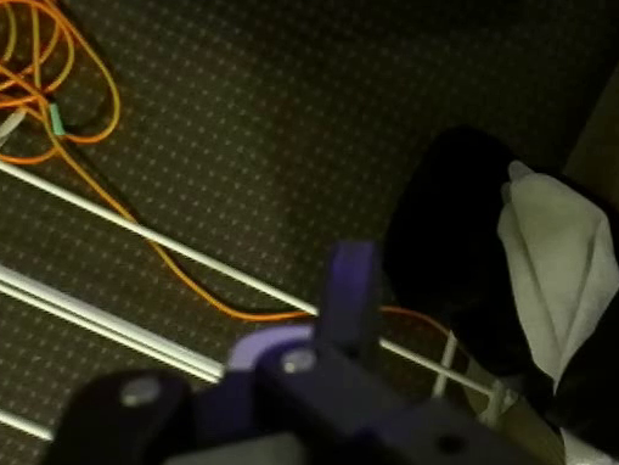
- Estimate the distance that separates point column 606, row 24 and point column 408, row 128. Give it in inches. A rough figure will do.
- 14 in.
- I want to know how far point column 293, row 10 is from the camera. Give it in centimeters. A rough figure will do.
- 131 cm.
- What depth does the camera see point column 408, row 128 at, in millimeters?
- 1330 mm.
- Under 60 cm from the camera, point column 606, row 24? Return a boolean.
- False
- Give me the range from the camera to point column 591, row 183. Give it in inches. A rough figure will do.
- 38 in.
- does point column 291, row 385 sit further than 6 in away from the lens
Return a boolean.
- False
